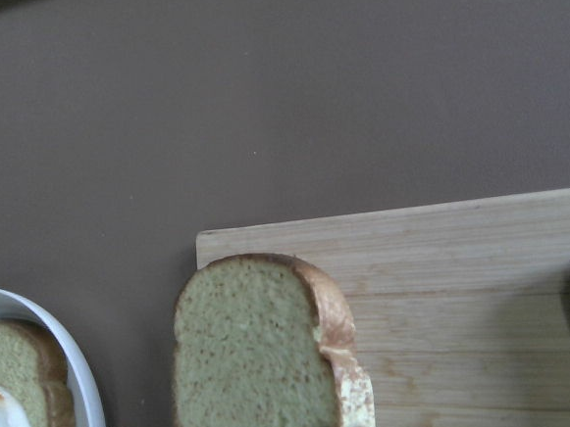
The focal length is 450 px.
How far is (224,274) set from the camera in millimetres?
171

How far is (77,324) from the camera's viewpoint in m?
0.29

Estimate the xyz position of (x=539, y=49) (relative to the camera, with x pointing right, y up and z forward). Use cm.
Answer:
(11.8, 7.6, 20.8)

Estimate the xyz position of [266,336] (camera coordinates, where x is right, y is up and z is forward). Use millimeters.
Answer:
(-6, -42, 155)

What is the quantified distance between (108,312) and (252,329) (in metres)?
0.16

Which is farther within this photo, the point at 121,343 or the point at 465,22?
the point at 121,343

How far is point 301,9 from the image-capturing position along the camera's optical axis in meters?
0.26

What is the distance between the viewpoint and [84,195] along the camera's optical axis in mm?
305

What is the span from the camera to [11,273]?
32.3cm

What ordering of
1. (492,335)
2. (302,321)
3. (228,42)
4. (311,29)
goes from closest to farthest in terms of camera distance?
(302,321), (492,335), (311,29), (228,42)

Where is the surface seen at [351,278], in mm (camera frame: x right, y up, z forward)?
(31, -31, 212)

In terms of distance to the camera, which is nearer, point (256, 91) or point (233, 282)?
point (233, 282)

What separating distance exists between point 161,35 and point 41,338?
20.5 cm

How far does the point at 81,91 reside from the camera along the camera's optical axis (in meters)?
0.32

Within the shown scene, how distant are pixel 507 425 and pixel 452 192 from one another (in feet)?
0.34

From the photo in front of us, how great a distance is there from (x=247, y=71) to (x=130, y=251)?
5.18 inches

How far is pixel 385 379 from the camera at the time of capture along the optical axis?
202 mm

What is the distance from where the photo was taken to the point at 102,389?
0.28 metres

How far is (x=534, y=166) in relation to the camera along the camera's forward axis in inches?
7.97

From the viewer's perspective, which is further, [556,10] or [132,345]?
[132,345]

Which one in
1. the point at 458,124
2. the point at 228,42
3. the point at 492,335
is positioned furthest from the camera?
the point at 228,42

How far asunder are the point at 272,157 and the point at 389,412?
0.14 metres

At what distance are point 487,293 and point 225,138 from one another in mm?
163
